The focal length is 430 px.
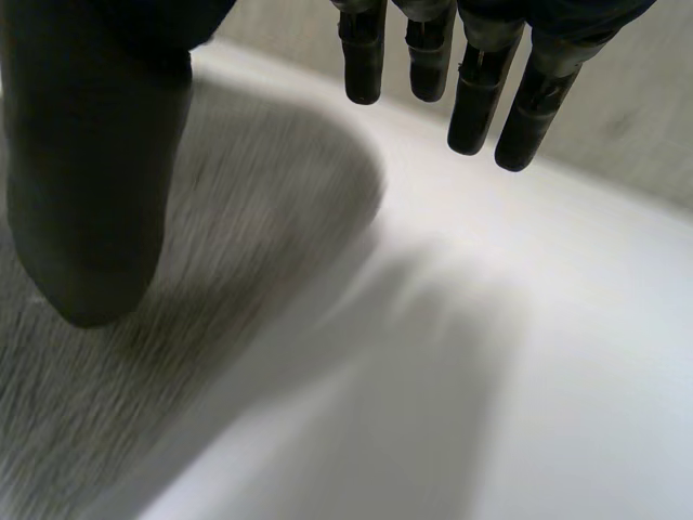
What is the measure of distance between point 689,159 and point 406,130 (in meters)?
0.330

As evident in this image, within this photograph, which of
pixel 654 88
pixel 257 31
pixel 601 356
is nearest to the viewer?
pixel 601 356

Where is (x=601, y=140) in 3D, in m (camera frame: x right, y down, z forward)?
(0.327, -0.147, 0.535)

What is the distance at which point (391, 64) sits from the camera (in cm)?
66.2

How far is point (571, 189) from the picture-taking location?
0.494 metres

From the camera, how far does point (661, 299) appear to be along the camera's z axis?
1.189ft

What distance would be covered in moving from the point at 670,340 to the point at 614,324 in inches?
1.75

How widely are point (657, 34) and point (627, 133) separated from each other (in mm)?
108

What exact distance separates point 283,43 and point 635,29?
54.0 centimetres

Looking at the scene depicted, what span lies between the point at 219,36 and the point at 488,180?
0.657 meters

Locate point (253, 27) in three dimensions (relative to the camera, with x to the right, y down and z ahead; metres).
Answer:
(-0.166, -0.428, 0.793)

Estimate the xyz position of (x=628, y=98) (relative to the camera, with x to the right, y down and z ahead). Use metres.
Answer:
(0.342, -0.189, 0.505)

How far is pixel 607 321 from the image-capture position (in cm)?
32.9

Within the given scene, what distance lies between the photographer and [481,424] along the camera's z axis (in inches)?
9.78

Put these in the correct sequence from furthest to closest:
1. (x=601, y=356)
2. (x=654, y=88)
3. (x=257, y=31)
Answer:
1. (x=257, y=31)
2. (x=654, y=88)
3. (x=601, y=356)

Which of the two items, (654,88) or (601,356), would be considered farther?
(654,88)

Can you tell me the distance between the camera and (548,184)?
19.44 inches

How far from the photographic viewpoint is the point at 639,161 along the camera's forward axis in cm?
51.9

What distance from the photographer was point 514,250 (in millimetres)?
375

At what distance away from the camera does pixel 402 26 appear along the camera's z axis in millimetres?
633

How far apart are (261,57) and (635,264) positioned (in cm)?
67.2

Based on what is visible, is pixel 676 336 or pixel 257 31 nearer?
pixel 676 336
